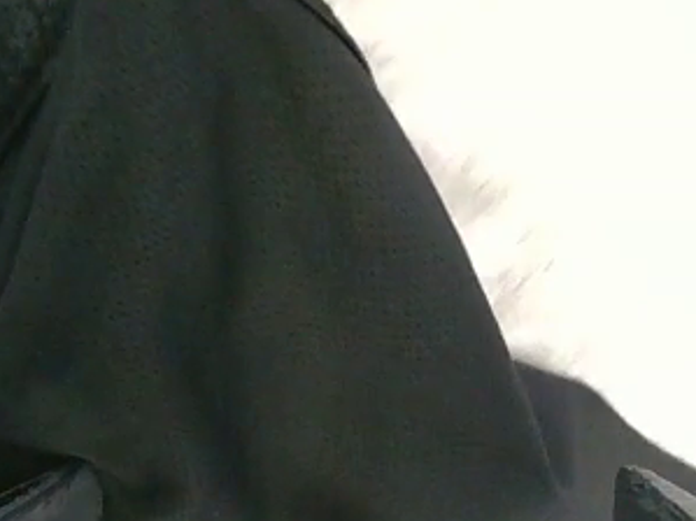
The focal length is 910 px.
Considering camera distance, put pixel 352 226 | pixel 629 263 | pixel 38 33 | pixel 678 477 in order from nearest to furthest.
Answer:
pixel 38 33, pixel 352 226, pixel 629 263, pixel 678 477

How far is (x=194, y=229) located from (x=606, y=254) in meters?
0.085

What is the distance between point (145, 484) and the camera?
148 millimetres

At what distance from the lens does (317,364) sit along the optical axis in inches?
6.03

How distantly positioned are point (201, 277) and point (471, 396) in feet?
0.183

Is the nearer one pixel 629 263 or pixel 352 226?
pixel 352 226

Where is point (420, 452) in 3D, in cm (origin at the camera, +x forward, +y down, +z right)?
(16.5, 3.6, 1.3)

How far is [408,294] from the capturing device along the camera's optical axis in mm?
154

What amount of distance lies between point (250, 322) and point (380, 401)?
0.095 feet

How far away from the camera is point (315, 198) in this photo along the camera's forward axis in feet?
0.474

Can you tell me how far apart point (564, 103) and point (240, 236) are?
64 mm

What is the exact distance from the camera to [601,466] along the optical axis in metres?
0.194

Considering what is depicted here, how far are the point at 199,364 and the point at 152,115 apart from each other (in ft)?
0.130

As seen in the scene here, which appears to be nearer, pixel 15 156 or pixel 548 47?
pixel 15 156

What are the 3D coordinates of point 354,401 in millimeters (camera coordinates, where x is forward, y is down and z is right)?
(158, 25, 1)

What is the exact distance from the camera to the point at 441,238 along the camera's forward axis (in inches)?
6.07

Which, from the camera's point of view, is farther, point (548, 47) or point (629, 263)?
point (629, 263)

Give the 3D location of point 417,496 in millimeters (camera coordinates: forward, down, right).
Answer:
(167, 44, 13)

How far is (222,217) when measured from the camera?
0.141 metres

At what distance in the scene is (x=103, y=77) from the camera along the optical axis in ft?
0.422

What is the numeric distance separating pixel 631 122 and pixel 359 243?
0.061 m

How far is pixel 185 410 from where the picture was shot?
0.482 ft

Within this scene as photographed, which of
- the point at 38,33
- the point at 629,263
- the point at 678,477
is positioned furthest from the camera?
the point at 678,477
